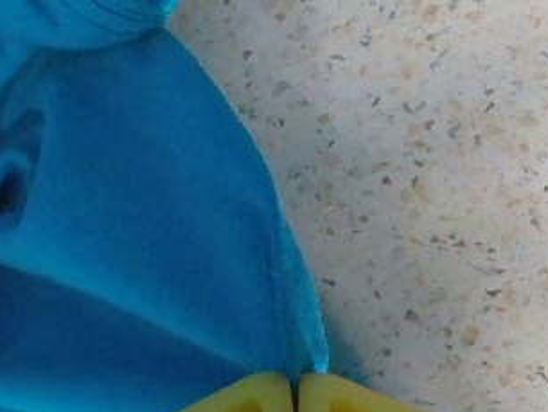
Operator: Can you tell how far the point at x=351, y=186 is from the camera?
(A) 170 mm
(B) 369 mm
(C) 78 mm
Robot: A
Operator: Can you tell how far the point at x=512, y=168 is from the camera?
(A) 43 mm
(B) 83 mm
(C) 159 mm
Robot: C
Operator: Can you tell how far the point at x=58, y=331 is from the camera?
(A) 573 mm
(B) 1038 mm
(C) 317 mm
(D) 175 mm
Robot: D
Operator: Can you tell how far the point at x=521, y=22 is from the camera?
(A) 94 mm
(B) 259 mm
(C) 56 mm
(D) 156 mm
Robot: D
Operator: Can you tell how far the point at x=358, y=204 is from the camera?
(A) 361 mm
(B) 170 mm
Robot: B
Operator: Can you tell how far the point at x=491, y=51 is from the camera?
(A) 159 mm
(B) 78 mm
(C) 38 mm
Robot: A
